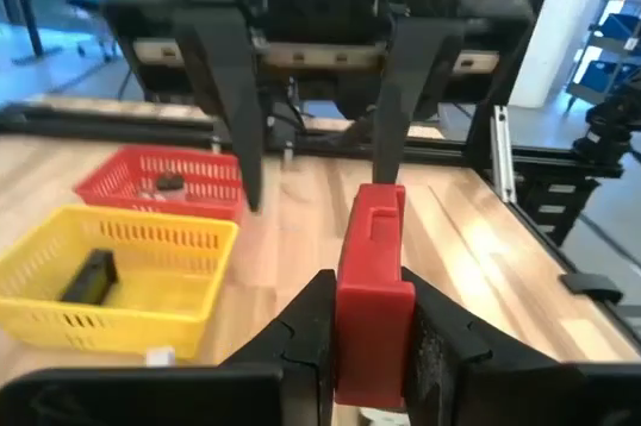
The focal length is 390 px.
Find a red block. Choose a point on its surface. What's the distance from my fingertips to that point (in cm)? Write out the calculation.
Where the fingertips would meet: at (366, 282), depth: about 11.0 cm
Red block: at (377, 296), depth: about 7.8 cm
Forward = object depth - fingertip depth = 7.8 - 11.0 = -3.2 cm
Right of the fingertips: about -0.1 cm
Down from the fingertips: about -0.3 cm
Straight-line distance = sqrt(forward^2 + right^2 + down^2) = sqrt((-3.2)^2 + (-0.1)^2 + (-0.3)^2) = 3.2 cm
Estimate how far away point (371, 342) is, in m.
0.080
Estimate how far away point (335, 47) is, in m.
0.175
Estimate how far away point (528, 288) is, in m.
0.396
